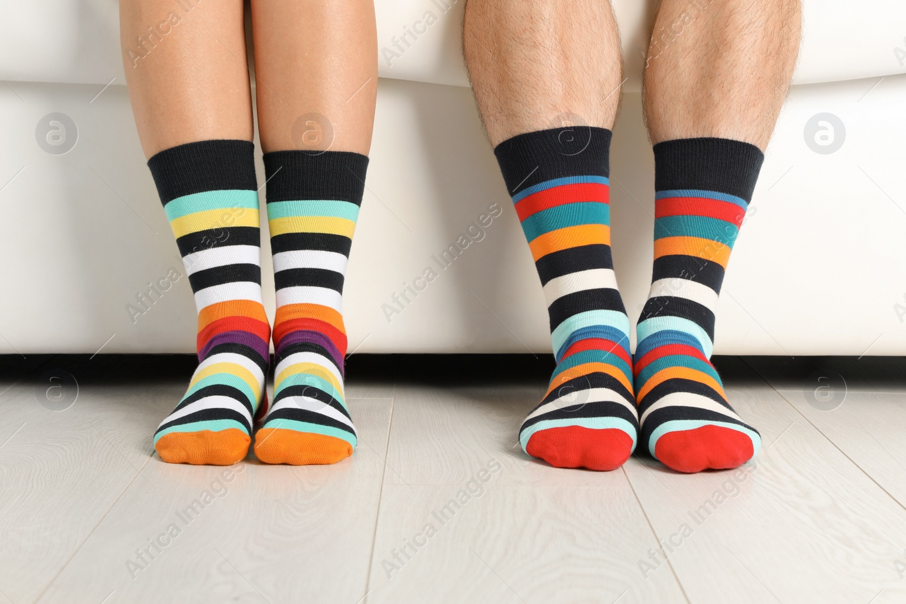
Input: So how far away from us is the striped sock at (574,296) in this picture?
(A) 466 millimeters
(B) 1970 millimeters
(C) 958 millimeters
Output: C
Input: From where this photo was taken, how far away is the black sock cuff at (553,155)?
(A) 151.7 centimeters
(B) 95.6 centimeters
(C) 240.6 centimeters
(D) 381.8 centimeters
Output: B
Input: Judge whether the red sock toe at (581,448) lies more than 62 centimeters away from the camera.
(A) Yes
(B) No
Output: A
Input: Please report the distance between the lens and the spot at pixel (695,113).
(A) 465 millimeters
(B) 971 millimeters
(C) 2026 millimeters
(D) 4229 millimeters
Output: B
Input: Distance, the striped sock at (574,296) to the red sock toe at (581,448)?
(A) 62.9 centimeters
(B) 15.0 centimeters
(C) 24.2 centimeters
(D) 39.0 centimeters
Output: B
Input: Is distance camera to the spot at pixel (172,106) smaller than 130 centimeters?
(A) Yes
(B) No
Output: A
